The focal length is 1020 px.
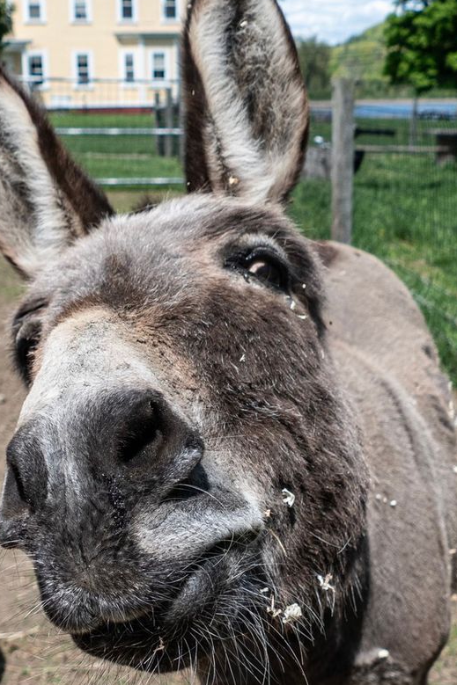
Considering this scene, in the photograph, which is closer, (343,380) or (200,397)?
(200,397)

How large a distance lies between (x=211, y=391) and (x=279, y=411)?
166mm

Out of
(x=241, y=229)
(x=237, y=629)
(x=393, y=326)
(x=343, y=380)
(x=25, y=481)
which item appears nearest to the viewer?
(x=25, y=481)

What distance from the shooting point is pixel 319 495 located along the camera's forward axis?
172 centimetres

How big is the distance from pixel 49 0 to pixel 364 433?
55290 mm

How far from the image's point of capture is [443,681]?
4.04m

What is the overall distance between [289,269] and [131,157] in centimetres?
2265

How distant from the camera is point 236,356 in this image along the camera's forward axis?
5.31 ft

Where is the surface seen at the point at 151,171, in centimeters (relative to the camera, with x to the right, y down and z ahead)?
(-165, -357, 2185)

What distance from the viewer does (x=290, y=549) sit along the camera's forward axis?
5.36 feet

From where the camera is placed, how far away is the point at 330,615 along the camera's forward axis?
2029 millimetres

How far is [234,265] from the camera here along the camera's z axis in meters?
1.83

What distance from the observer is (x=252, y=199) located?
2.18m

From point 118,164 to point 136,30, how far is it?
33.8m

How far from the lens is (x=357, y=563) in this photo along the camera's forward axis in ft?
6.84

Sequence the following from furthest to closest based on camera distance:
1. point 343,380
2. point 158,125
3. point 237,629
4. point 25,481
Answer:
1. point 158,125
2. point 343,380
3. point 237,629
4. point 25,481

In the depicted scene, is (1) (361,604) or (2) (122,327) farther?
(1) (361,604)

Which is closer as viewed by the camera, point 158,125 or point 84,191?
point 84,191

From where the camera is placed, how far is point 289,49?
2094mm

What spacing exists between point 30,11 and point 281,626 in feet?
185

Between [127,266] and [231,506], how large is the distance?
18.7 inches

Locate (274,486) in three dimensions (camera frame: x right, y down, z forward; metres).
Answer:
(0.07, 0.23, 1.58)

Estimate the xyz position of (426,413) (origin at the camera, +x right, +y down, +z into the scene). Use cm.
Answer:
(60, 22, 315)
